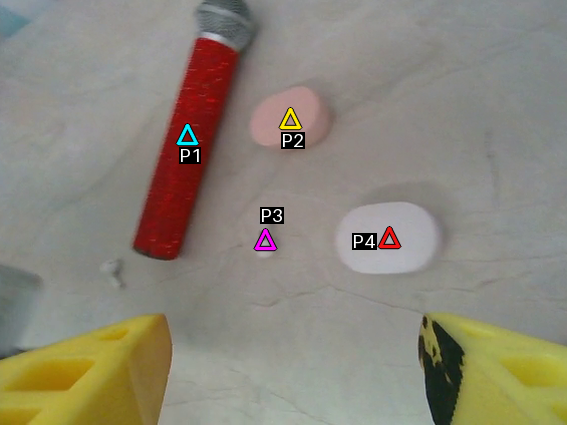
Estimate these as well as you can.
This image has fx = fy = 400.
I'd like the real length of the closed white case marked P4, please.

roughly 6.0 cm

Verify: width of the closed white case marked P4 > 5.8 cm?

no

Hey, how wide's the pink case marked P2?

roughly 6.0 cm

